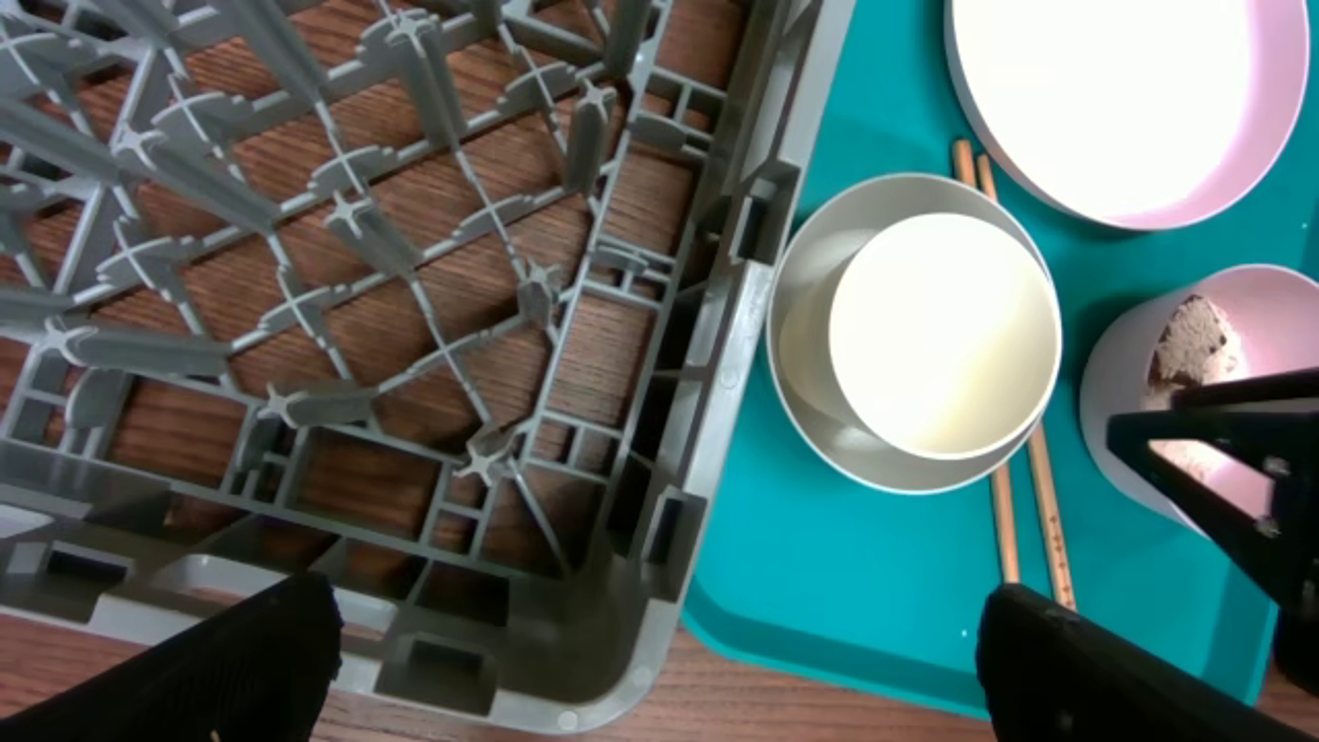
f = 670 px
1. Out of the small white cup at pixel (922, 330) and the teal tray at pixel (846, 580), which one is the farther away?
The teal tray.
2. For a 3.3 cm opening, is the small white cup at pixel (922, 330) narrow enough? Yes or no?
No.
